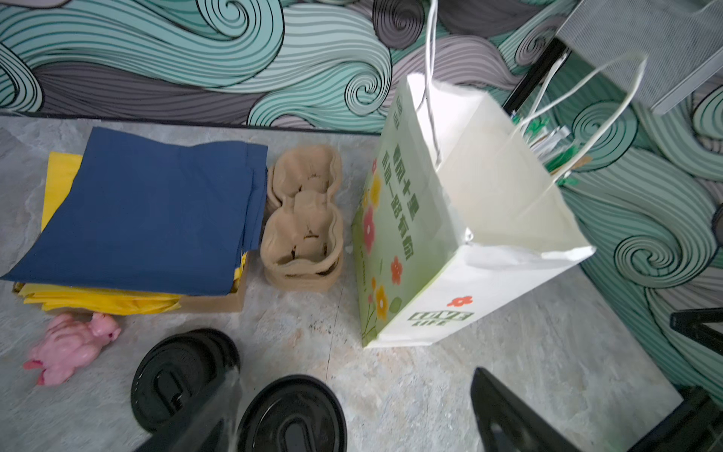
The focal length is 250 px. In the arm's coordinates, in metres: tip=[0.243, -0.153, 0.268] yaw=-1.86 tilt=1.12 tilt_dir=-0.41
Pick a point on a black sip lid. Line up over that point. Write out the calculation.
Black sip lid: at (291, 414)
Where the gripper would land: (309, 411)
Offset right in the image ~ -0.015 m
Offset up in the image ~ -0.003 m
Image right, in the arm's axes = (cos(yaw), sin(yaw)) = (cos(-1.86), sin(-1.86)) = (-0.285, -0.958)
Image up, in the arm's axes = (-sin(yaw), cos(yaw)) = (0.958, -0.285)
Move = offset right * image right + offset up * image up = -0.015 * (-0.285, -0.958) + (-0.003) * (0.958, -0.285) = (0.001, 0.015) m
Target = tip + move = (0.243, -0.153) + (0.001, 0.015) = (0.244, -0.138) m
Length of the move = sqrt(0.001**2 + 0.015**2) = 0.015 m
Lined up before moving (within 0.02 m)? 0.015 < 0.02, so yes
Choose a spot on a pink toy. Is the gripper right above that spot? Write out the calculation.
Pink toy: at (70, 347)
Where the gripper would land: (309, 411)
Offset right in the image ~ -0.231 m
Offset up in the image ~ 0.051 m
Image right, in the arm's axes = (cos(yaw), sin(yaw)) = (cos(-1.86), sin(-1.86)) = (-0.285, -0.958)
Image up, in the arm's axes = (-sin(yaw), cos(yaw)) = (0.958, -0.285)
Move = offset right * image right + offset up * image up = -0.231 * (-0.285, -0.958) + 0.051 * (0.958, -0.285) = (0.115, 0.207) m
Target = tip + move = (0.243, -0.153) + (0.115, 0.207) = (0.358, 0.054) m
Length of the move = sqrt(0.115**2 + 0.207**2) = 0.237 m
Lined up (within 0.02 m)? 0.237 >= 0.02, so no
